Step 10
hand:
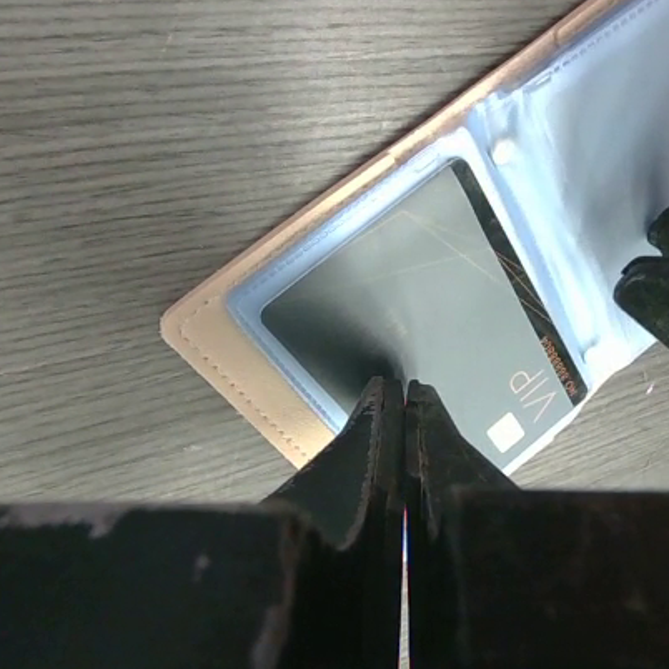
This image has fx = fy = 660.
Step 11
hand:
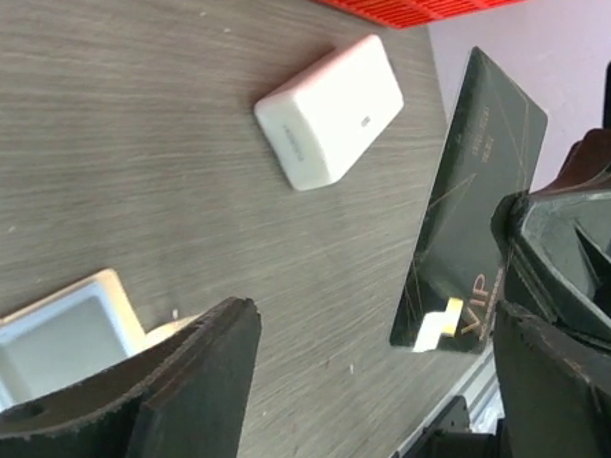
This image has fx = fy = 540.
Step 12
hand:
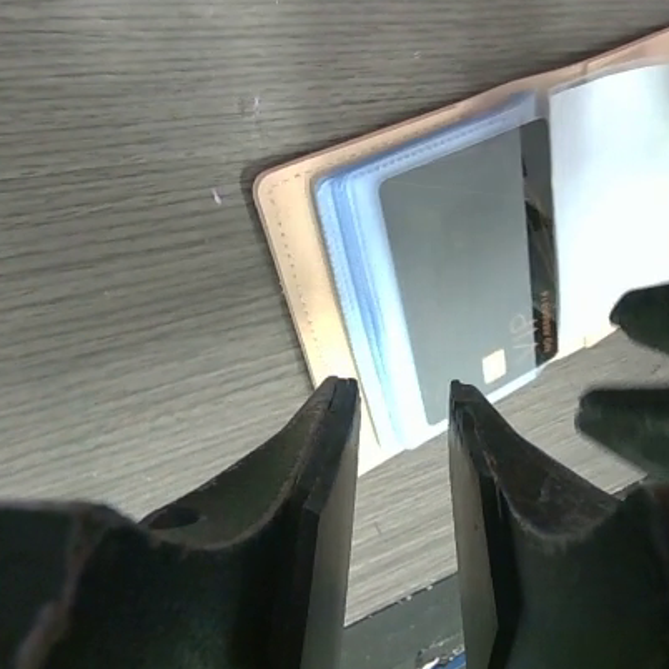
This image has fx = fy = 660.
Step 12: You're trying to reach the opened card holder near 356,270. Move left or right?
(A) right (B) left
(B) left
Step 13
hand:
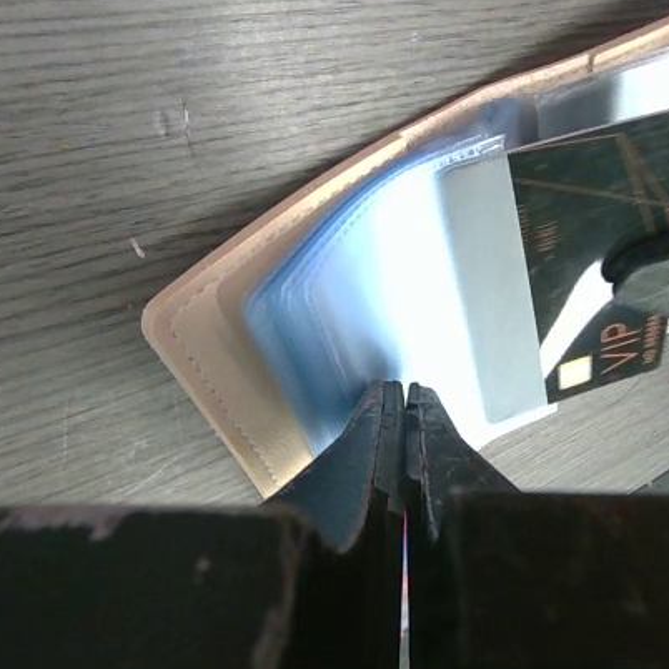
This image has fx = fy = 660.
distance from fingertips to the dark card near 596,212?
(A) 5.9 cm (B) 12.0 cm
(A) 5.9 cm
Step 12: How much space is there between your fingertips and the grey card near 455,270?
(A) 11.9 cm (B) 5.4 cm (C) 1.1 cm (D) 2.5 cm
(B) 5.4 cm
